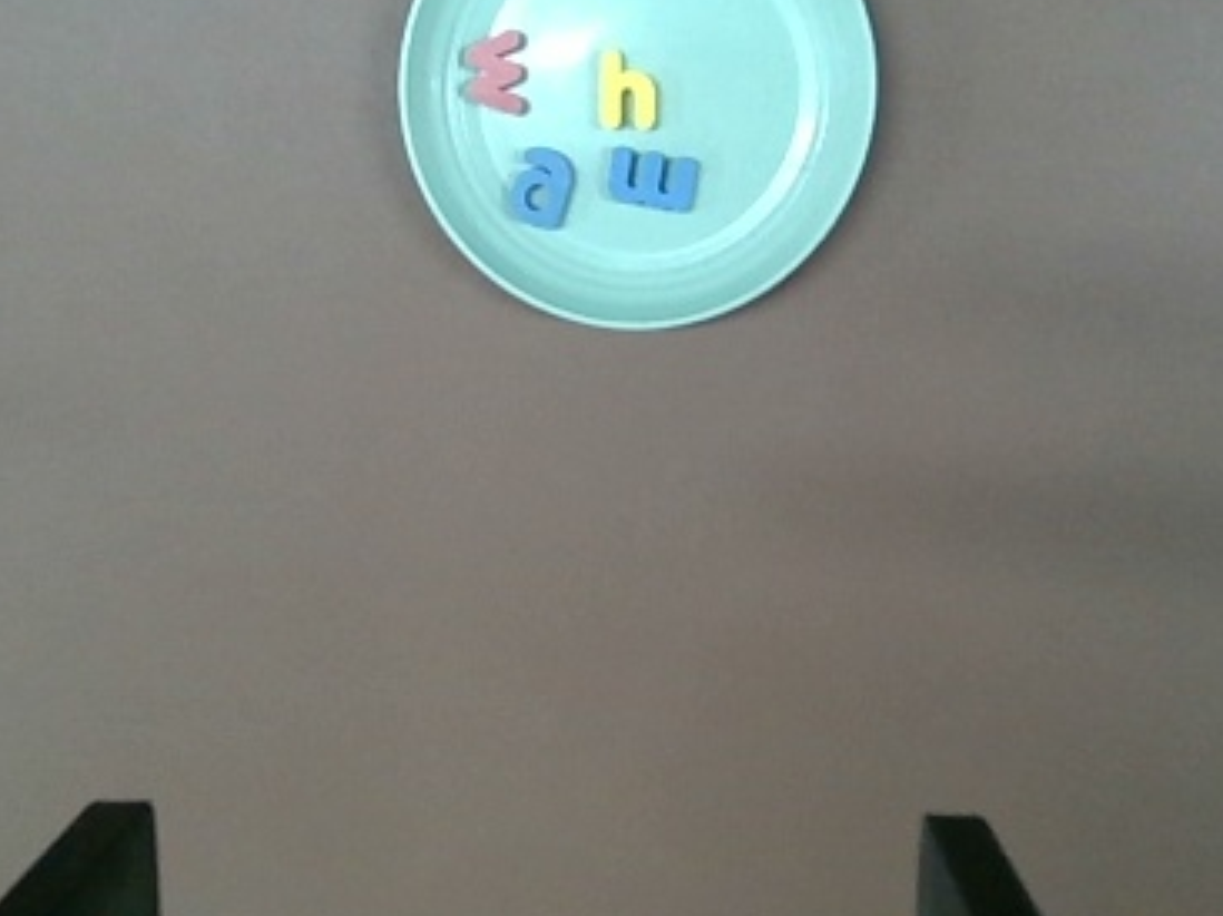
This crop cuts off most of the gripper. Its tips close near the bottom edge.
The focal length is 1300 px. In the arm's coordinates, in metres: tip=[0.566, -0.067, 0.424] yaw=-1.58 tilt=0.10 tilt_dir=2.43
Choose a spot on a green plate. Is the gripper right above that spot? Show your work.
Green plate: pixel (636, 81)
Spot straight below the gripper: (663, 366)
Offset right in the image ≈ -0.009 m
Offset up in the image ≈ 0.125 m
Image right, in the arm's axes = (cos(yaw), sin(yaw)) = (cos(-1.58), sin(-1.58)) = (-0.009, -1.000)
Image up, in the arm's axes = (-sin(yaw), cos(yaw)) = (1.000, -0.009)
Move = offset right × image right + offset up × image up = -0.009 × (-0.009, -1.000) + 0.125 × (1.000, -0.009) = (0.125, 0.008) m
New position = tip + move = (0.566, -0.067) + (0.125, 0.008) = (0.691, -0.059) m
Length of the move = √(0.125² + 0.008²) = 0.125 m
Lined up (within 0.02 m)? 0.125 ≥ 0.02, so no
